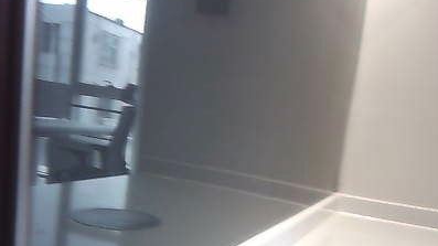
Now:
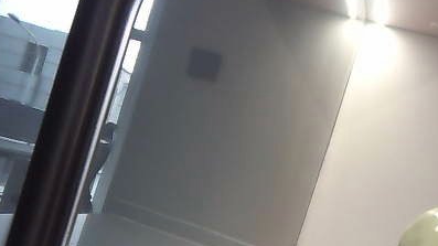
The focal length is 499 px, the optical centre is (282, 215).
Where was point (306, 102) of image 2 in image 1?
[325, 14]
